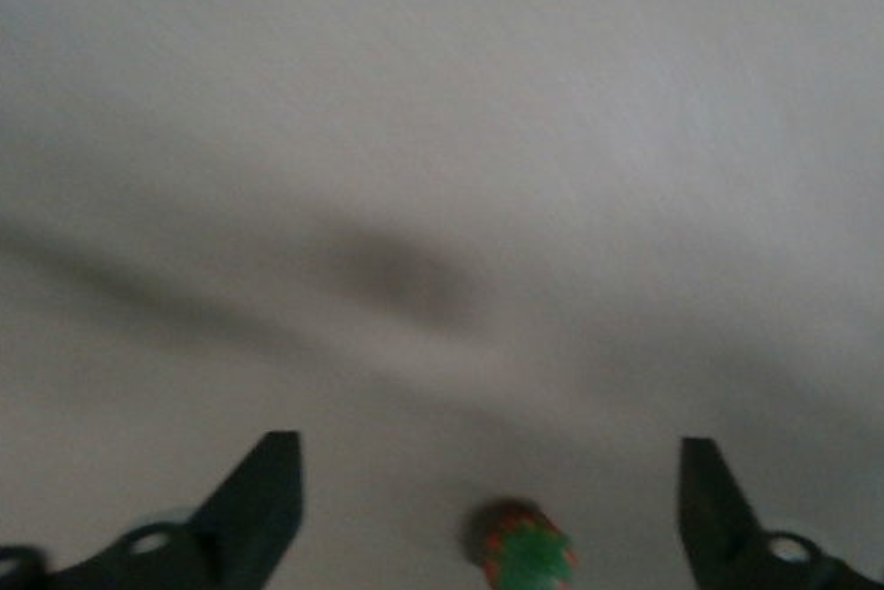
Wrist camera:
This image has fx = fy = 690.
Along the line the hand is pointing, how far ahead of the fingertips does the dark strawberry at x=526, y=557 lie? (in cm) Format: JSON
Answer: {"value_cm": 5.8}
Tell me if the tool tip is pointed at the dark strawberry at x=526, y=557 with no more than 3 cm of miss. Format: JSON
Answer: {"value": false}
